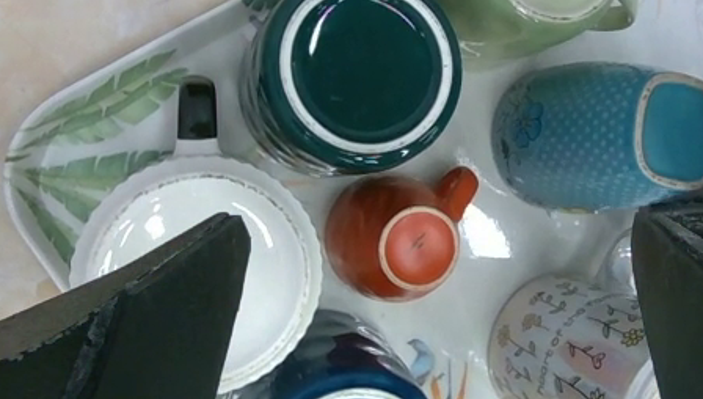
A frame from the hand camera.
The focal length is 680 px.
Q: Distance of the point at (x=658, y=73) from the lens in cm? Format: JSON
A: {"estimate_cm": 27.6}
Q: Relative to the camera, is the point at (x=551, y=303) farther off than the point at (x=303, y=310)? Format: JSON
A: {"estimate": true}
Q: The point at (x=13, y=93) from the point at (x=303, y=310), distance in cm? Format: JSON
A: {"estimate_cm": 17.2}
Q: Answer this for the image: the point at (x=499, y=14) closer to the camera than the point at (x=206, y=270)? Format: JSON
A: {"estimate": false}
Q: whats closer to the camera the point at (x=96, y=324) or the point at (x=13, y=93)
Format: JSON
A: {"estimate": "point at (x=96, y=324)"}
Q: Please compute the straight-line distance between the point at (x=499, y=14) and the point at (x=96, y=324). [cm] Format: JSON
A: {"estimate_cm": 22.8}
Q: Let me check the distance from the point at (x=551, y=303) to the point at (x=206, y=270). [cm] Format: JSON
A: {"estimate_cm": 25.3}
